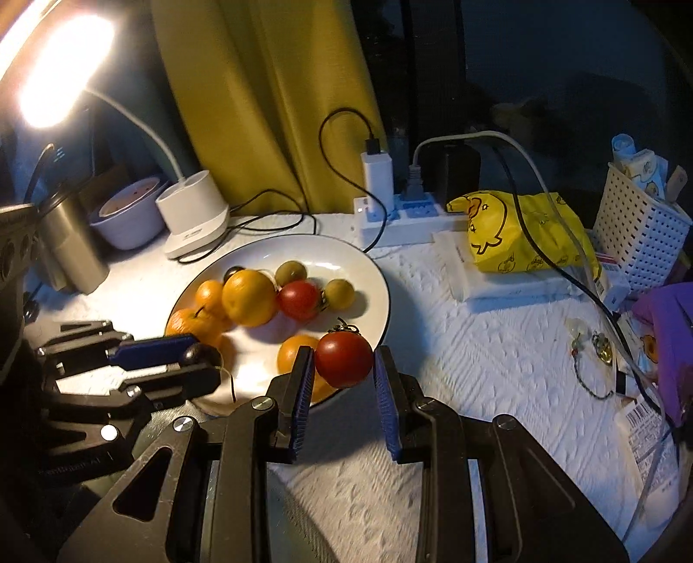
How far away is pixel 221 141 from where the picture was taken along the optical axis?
0.926 ft

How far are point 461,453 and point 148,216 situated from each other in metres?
0.431

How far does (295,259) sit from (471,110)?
0.322m

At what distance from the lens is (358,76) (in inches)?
7.68

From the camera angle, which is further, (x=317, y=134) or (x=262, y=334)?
(x=317, y=134)

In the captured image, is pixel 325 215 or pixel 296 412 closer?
pixel 296 412

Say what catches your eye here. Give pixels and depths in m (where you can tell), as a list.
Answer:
- lilac bowl (128, 217): 0.277 m
- power strip (399, 217): 0.263 m
- white basket (637, 230)
- white plate (368, 277): 0.204 m
- yellow bag (516, 232): 0.166 m
- steel cup (72, 247)

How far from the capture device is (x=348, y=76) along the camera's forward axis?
7.76 inches

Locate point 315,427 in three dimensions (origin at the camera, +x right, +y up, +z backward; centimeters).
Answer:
(-1.7, -8.9, -14.7)

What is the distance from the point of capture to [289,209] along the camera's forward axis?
358mm

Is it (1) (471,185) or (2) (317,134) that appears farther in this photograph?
(2) (317,134)

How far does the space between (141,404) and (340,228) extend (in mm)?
267

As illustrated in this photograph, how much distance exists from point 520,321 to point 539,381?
55 mm

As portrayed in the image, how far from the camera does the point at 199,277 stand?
0.223 metres

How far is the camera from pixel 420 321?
197 millimetres

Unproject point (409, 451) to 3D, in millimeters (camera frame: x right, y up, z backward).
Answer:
(19, -49, -65)

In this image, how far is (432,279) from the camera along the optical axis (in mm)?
226

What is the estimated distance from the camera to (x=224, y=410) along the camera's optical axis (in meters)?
0.138
